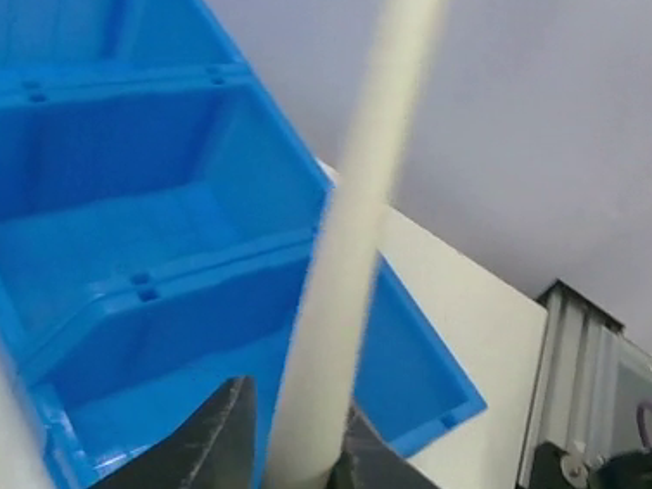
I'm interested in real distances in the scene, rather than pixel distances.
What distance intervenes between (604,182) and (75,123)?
466 millimetres

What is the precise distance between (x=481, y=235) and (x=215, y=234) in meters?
0.301

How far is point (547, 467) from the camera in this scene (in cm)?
56.0

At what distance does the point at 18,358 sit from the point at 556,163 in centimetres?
49.8

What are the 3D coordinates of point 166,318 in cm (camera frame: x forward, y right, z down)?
(39.8, -9.4, 4.4)

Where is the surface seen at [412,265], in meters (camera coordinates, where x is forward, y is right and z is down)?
(0.662, 0.083, 0.021)

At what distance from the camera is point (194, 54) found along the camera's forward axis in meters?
0.570

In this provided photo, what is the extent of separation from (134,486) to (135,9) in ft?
1.909

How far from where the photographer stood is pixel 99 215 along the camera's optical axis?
0.526m

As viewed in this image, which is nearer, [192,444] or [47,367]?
[192,444]

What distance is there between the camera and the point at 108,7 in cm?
59.3

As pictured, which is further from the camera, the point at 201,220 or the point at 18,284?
the point at 201,220

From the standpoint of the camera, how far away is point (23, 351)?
0.371 m

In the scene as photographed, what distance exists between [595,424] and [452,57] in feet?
1.199

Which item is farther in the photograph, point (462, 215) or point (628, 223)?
point (462, 215)

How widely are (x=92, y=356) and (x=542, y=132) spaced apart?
17.72 inches

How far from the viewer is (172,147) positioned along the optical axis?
20.93 inches

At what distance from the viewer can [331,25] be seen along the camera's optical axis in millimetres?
645

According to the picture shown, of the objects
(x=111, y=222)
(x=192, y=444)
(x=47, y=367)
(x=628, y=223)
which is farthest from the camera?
(x=628, y=223)

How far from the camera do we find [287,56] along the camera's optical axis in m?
0.677

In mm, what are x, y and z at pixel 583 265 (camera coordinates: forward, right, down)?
(708, 266, 22)

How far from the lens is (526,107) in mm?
630

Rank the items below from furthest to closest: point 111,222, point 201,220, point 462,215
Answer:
point 462,215 > point 201,220 > point 111,222
